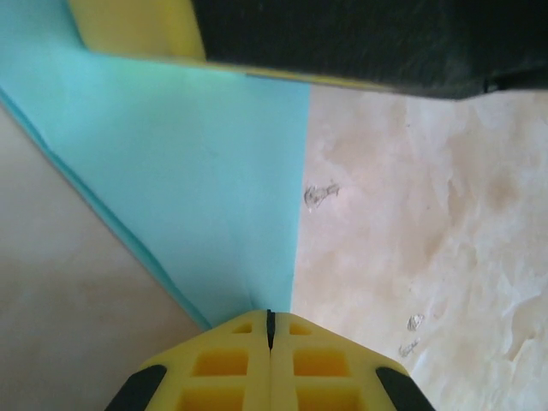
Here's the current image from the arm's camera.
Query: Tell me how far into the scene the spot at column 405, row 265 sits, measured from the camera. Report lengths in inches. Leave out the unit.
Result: 5.1
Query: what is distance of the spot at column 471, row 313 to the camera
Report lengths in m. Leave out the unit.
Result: 0.157
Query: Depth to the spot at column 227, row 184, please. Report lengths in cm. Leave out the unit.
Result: 9.0
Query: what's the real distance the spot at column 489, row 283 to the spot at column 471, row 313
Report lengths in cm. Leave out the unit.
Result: 2.0
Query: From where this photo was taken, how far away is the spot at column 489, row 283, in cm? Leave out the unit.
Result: 16.5
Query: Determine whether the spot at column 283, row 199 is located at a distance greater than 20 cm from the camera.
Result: No
